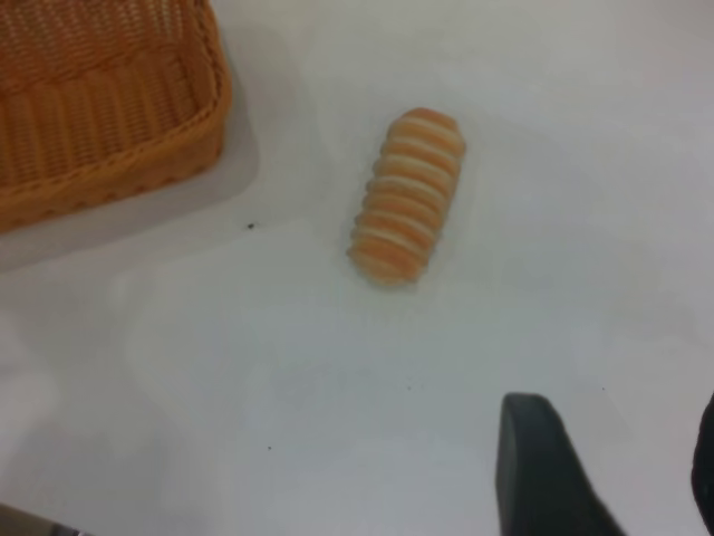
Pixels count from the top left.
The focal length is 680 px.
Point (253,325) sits 50.6 cm from the camera.
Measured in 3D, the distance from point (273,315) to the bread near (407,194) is 13.4 cm.
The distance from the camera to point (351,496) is 45.2 cm.
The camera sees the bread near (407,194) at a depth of 49.6 cm.
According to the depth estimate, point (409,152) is 51.2 cm from the camera.
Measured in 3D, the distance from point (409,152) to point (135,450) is 29.2 cm.
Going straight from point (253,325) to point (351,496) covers 14.2 cm.
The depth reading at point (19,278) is 53.6 cm.
